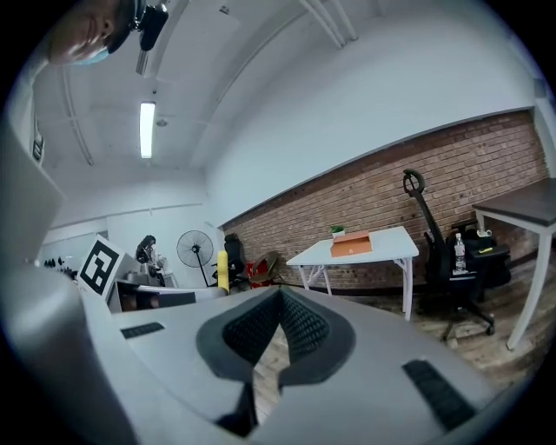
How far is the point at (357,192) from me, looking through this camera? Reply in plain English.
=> Roughly 3.9 ft.
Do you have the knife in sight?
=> No
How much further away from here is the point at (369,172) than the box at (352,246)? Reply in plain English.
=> By about 1.3 ft.
